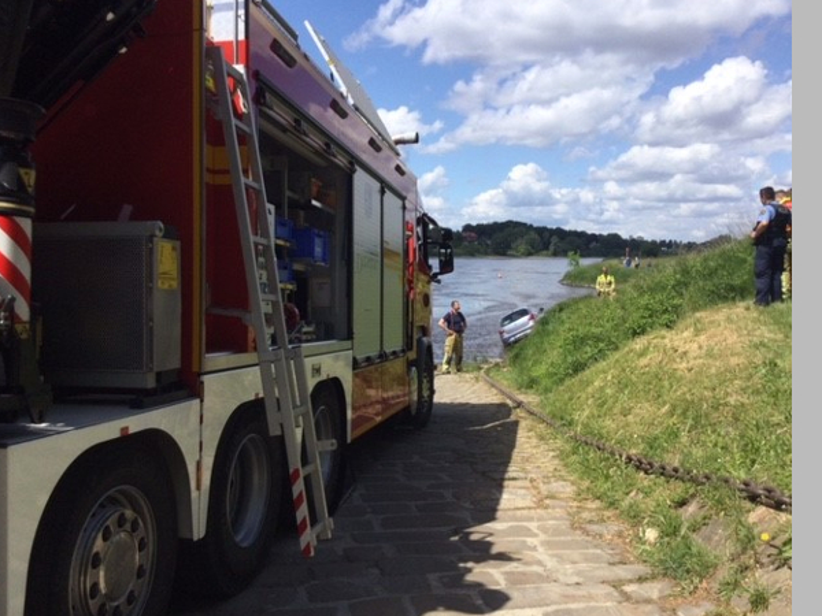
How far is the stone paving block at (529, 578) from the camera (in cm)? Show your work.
Edges: (504, 578), (548, 577)
Actual size ≈ 26.7 cm
Size in the image = √((548 - 504)² + (578 - 577)²) = 44 px
Focal length ≈ 780 px
Depth = focal length × actual size / size in the image = 780 × 26.7 / 44 = 473.3 cm
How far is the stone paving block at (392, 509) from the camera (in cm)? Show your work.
Edges: (370, 509), (414, 509)
Actual size ≈ 35.7 cm
Size in the image = 414 - 370 = 44 px
Depth = focal length × actual size / size in the image = 780 × 35.7 / 44 = 632.9 cm
